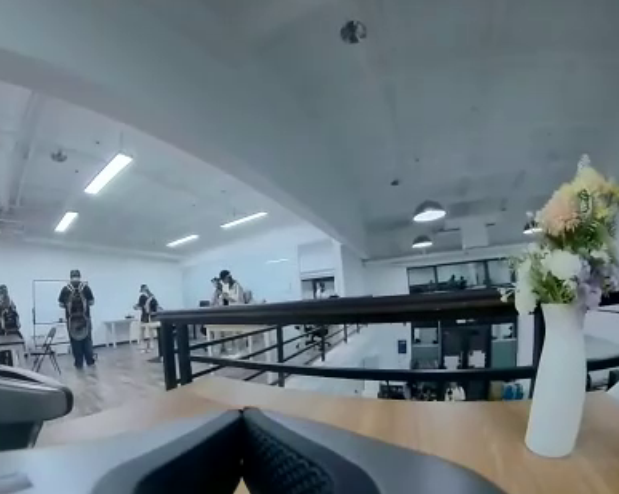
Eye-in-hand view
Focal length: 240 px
The photo places the surface at (427, 175) at a depth of 4.37 metres.
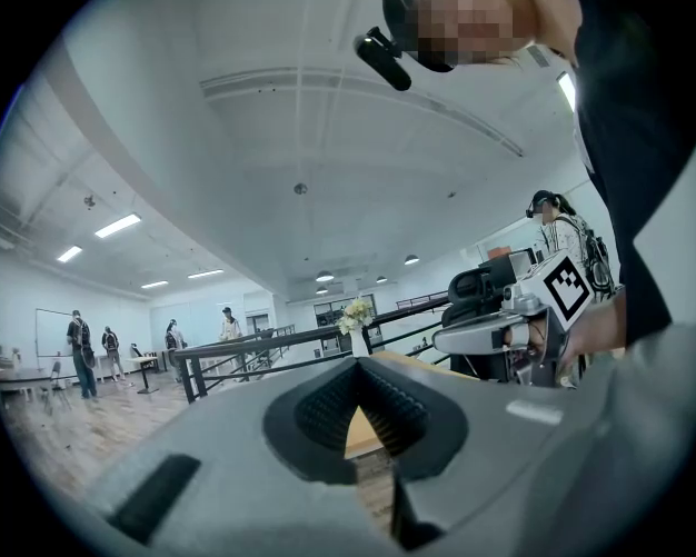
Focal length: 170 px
The photo places the surface at (349, 121) at a depth of 1.83 metres.
